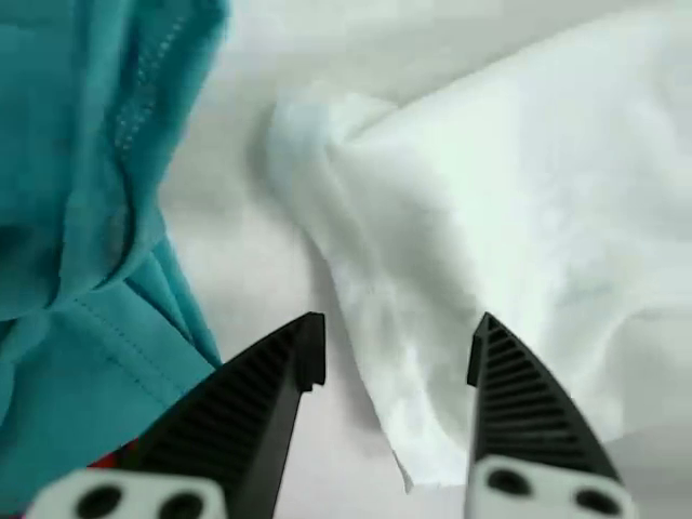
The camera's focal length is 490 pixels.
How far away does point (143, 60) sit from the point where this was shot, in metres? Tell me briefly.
Point (143, 60) lies at roughly 0.108 metres from the camera.
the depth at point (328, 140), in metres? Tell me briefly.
The estimated depth of point (328, 140) from the camera is 0.130 metres.
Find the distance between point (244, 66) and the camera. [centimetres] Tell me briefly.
The distance between the lens and point (244, 66) is 12.1 centimetres.
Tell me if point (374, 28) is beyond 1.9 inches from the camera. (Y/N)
Y
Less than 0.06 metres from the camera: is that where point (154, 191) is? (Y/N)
N
